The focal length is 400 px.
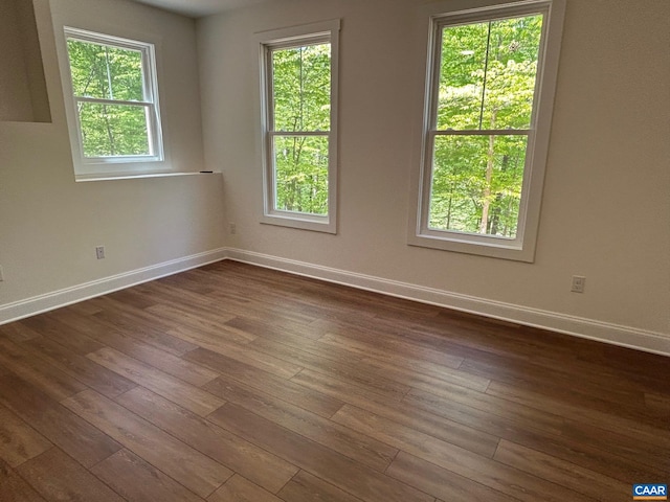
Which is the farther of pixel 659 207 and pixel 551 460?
pixel 659 207

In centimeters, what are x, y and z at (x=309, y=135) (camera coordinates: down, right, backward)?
(-113, -25, -391)

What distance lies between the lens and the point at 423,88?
3141 millimetres

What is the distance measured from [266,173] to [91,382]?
262cm

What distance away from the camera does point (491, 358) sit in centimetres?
259

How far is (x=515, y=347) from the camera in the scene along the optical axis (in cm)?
273

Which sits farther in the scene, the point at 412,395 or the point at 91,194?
the point at 91,194

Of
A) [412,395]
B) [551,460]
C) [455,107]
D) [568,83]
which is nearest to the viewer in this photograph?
[551,460]

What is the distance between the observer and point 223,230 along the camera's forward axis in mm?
4730

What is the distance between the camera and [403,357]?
8.51 ft

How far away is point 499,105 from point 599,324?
1.74m

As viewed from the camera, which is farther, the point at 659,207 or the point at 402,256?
the point at 402,256

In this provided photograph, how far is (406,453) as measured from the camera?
5.81ft

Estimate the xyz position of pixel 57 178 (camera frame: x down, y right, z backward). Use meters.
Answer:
(-0.58, -2.23, -3.21)

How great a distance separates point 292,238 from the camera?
4215 millimetres

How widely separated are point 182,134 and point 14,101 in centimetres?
153

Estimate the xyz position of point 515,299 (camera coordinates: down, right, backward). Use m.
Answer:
(0.38, 1.41, -3.12)

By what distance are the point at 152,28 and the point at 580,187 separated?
160 inches

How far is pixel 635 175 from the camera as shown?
2568 mm

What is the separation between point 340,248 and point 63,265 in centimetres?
239

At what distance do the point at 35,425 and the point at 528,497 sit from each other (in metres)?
2.22

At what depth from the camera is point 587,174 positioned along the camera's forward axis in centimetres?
271

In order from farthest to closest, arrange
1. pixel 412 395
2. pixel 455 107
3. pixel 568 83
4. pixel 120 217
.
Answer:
pixel 120 217
pixel 455 107
pixel 568 83
pixel 412 395
